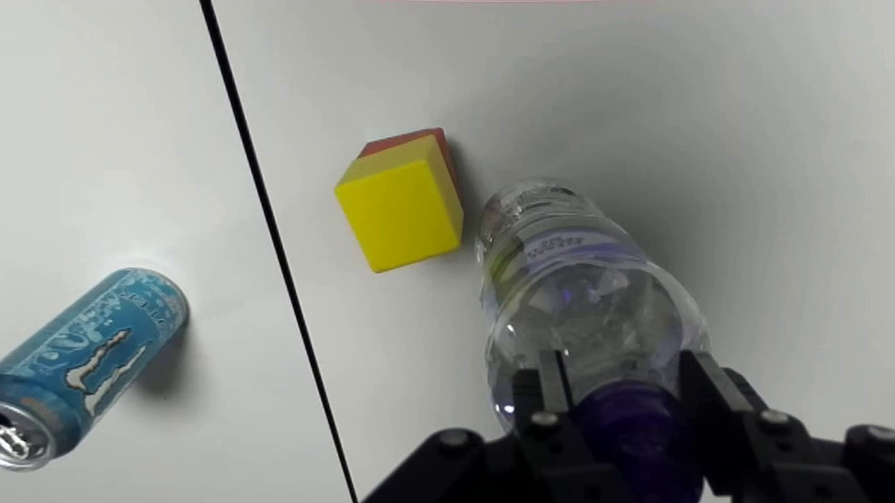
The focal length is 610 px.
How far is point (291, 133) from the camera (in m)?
0.427
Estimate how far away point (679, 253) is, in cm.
47.9
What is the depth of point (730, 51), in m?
0.404
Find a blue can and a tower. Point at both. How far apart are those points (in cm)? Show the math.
Blue can: pixel (80, 362), depth ≈ 38.2 cm
Tower: pixel (401, 213), depth ≈ 30.2 cm
Gap across the image ≈ 23.1 cm
Depth gap = 38.2 - 30.2 = 8.0 cm
Straight-line distance = √(gap across the image² + depth gap²) = √(23.1² + 8.0²) = 24.4 cm
